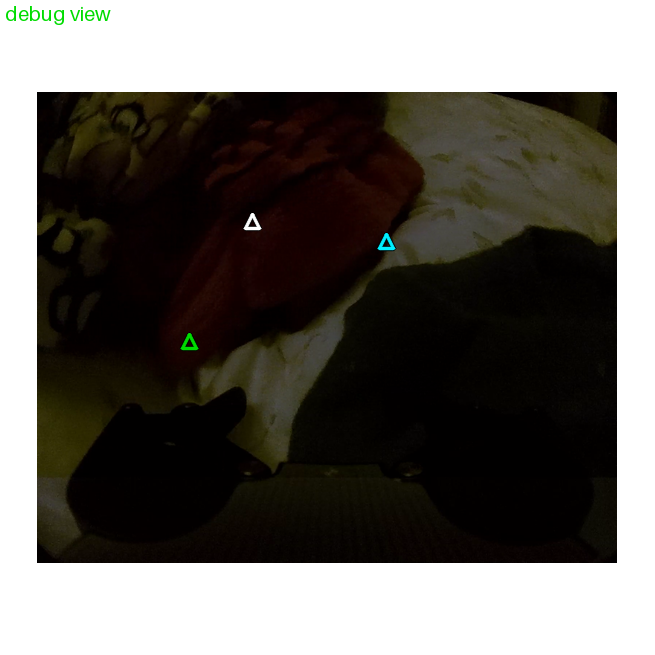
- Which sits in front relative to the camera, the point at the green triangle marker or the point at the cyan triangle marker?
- The point at the green triangle marker.
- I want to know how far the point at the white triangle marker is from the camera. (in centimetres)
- 16.4cm.
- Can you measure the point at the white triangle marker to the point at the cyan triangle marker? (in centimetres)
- 10.6cm.
